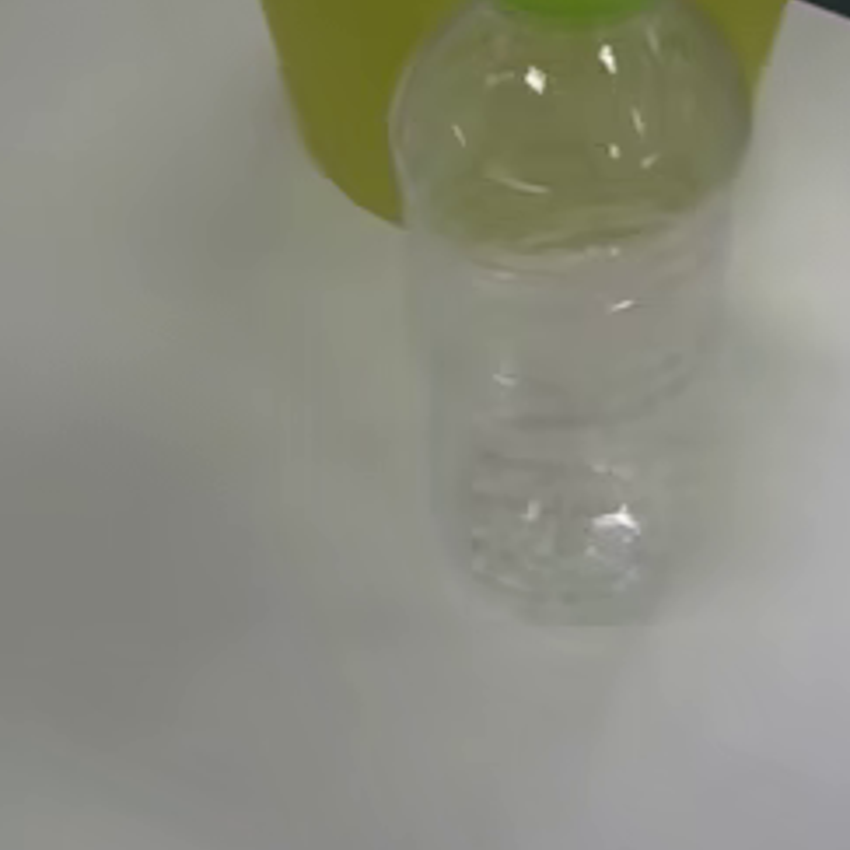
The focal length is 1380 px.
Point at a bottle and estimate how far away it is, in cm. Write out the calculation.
Pixel: (564, 176)
Opposite edges: (403, 203), (721, 252)
Apparent size = sqrt((721 - 403)^2 + (252 - 203)^2) = 322 px
Real size: about 5.8 cm
Distance = focal length * real size / apparent size = 1380 * 5.8 / 322 = 24.9 cm
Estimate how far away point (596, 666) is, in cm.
34.8
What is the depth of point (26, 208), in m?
0.457
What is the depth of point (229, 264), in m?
0.437
